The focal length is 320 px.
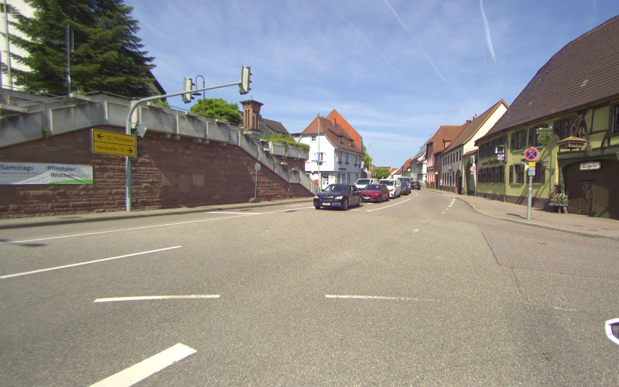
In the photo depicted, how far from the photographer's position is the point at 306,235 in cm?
870

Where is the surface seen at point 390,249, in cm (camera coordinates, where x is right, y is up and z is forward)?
(184, -123, 721)

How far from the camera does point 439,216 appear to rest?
583 inches

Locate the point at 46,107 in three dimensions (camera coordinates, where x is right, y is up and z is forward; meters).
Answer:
(-10.55, 3.31, 12.88)

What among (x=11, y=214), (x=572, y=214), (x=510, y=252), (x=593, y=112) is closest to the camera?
(x=510, y=252)

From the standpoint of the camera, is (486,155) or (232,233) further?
(486,155)

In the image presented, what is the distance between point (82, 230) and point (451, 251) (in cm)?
972

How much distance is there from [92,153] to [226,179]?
8939mm

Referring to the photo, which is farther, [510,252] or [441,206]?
[441,206]

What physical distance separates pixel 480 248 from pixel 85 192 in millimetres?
15713

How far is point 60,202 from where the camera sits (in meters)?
13.5

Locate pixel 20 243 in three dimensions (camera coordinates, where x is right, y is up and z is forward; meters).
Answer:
(-6.14, -1.02, 6.80)

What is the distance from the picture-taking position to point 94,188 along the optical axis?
47.8ft

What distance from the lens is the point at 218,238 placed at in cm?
810

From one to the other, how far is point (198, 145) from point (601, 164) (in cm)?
2307

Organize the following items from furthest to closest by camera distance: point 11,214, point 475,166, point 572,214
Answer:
point 475,166 → point 572,214 → point 11,214

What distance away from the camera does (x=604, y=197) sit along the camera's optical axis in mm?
17233

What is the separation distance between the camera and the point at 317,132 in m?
44.2

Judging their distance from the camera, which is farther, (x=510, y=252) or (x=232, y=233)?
(x=232, y=233)

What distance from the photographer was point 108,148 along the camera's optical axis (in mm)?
14420

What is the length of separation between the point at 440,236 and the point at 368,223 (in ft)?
9.26

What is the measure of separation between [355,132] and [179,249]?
55108 millimetres

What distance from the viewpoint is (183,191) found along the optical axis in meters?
19.0
